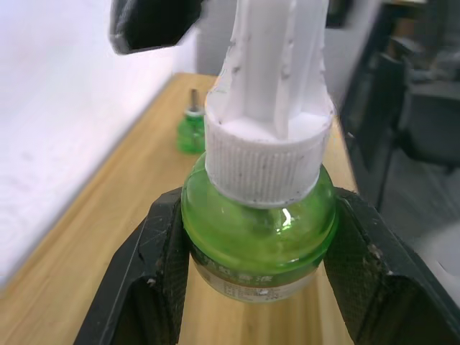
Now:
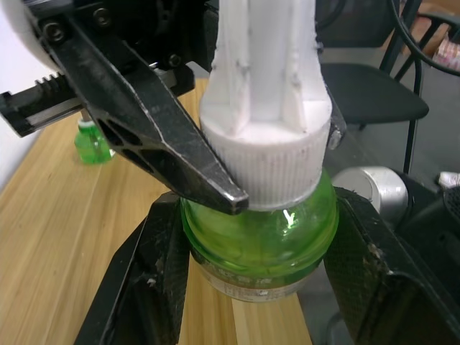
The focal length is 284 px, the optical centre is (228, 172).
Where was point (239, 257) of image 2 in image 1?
moved
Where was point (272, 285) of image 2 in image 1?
on the gripper
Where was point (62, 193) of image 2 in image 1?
[158, 177]
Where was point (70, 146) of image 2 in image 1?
[170, 132]
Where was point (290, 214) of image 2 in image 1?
moved
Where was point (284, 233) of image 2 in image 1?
moved
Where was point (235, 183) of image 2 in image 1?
moved
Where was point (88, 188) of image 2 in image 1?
[182, 178]
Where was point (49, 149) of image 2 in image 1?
[150, 131]
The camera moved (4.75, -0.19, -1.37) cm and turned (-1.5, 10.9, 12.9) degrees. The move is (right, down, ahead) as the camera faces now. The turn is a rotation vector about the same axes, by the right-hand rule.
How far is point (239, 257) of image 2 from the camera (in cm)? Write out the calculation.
Same point in image 1: it moved, so can't triangulate
Depth ≈ 6.5 cm
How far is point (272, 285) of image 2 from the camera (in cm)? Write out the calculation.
Same point in image 1: it moves with the camera, so can't triangulate
Depth ≈ 6.8 cm
